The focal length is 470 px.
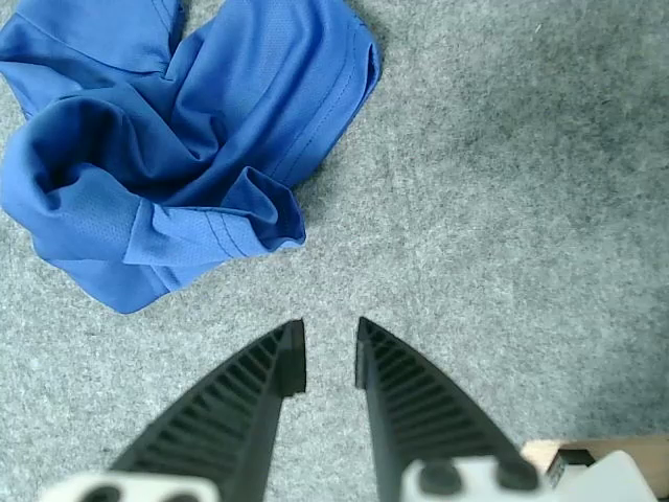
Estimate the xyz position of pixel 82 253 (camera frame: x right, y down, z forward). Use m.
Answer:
(-0.103, 0.001, 0.195)

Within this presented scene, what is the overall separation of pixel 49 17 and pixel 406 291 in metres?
0.26

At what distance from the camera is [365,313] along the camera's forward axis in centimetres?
25.8

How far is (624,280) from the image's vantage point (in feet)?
0.72

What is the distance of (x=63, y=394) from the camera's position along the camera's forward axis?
329 mm

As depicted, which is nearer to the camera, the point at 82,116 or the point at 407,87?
the point at 82,116

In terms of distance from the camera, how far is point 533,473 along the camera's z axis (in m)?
0.07

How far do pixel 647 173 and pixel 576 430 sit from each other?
0.13 meters

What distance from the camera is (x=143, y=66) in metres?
0.27

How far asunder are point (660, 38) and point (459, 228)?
119mm

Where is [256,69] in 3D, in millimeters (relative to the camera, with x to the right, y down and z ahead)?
(-41, -97, 252)

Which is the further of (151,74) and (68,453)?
(68,453)

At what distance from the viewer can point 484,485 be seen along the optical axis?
7.2 centimetres

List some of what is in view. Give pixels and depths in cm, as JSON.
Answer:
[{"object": "blue shirt", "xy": [179, 146], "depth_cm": 24.5}]

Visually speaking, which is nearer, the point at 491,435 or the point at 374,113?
the point at 491,435

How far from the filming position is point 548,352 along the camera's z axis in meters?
0.23

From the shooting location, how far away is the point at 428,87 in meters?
0.24

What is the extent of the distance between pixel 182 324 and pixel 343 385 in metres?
0.11
